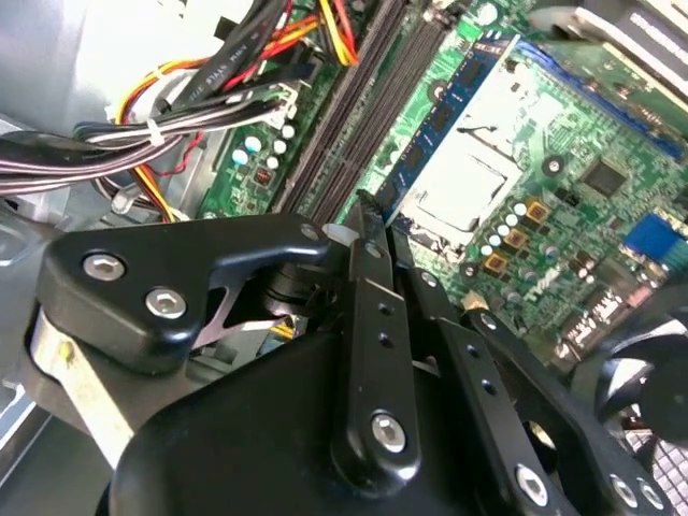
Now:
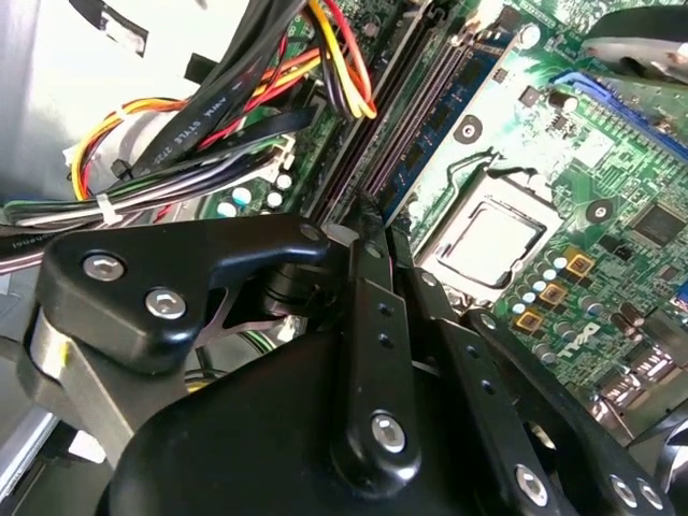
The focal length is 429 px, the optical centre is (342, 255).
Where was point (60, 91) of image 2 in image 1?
[105, 58]
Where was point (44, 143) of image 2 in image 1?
[89, 102]
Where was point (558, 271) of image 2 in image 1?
[520, 218]
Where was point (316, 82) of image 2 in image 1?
[315, 49]
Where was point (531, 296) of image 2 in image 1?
[496, 239]
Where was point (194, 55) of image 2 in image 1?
[222, 18]
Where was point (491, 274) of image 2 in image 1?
[462, 219]
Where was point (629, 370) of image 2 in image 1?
[587, 314]
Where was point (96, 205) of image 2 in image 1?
[146, 127]
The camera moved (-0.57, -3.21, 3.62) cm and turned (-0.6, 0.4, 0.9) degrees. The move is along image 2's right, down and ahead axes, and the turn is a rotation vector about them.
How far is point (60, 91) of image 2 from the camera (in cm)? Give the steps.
Same point in image 1: (105, 58)
Lens distortion: small
Without the rotation = (105, 58) rotated by (0.6, -0.4, -0.9) degrees = (97, 56)
Shift in x = 97 - 60 = 37 px
Pixels from centre = 97 - 342 = -245 px
Depth = (focal length · move right - pixels from centre · move ahead) / shift = (429 · (-0.57) - (-245) · 3.62) / 37 = (-244.53 - (-886.9)) / 37 = 642.37 / 37 = 17.4 cm
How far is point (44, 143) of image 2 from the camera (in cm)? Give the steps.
Same point in image 1: (89, 102)
Lens distortion: small
Without the rotation = (89, 102) rotated by (0.6, -0.4, -0.9) degrees = (82, 100)
Shift in y = 100 - 143 = -43 px
Pixels from centre = 100 - 255 = -155 px
Depth = (focal length · move down - pixels from centre · move ahead) / shift = (429 · (-3.21) - (-155) · 3.62) / (-43) = (-1377.09 - (-561.1)) / (-43) = -815.99 / (-43) = 19.0 cm
